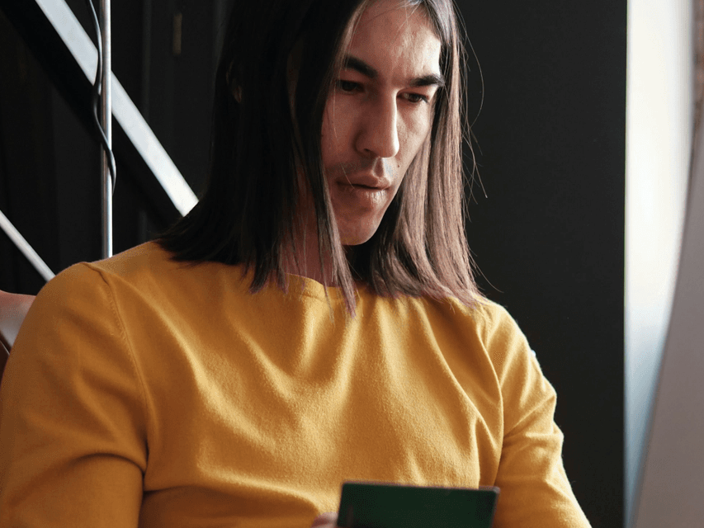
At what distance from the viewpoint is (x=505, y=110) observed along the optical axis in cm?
236

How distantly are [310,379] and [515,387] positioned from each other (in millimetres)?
272

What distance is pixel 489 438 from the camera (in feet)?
3.68

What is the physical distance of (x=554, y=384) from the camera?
225cm

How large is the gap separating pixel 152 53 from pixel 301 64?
2020 mm

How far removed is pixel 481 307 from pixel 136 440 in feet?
1.47

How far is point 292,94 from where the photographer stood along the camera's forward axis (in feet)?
3.64

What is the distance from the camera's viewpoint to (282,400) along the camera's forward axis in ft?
3.27

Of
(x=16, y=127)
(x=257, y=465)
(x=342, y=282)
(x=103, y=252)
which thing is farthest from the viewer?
(x=16, y=127)

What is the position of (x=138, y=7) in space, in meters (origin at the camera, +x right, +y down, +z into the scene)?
(-0.56, -0.67, 3.06)

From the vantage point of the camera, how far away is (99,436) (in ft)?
2.96

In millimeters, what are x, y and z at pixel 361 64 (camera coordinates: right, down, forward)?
(10, -190, 1096)

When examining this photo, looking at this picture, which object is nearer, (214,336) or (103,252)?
(214,336)

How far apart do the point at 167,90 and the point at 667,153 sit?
1.29 metres

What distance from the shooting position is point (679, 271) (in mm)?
517

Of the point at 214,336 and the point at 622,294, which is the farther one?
the point at 622,294

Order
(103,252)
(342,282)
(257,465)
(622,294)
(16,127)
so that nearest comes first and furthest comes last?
(257,465)
(342,282)
(103,252)
(622,294)
(16,127)

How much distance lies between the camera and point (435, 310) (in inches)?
47.8

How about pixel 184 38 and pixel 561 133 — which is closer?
pixel 561 133

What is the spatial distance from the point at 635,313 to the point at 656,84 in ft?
1.90

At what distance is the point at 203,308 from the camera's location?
1041 millimetres

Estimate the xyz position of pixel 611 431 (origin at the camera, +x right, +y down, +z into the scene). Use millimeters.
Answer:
(513, 330, 2198)

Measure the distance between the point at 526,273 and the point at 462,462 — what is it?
49.9 inches
